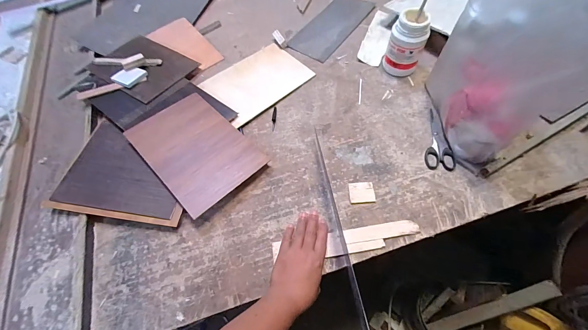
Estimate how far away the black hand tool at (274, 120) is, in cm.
64.0
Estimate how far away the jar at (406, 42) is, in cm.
65.3
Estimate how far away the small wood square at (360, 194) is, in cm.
54.3
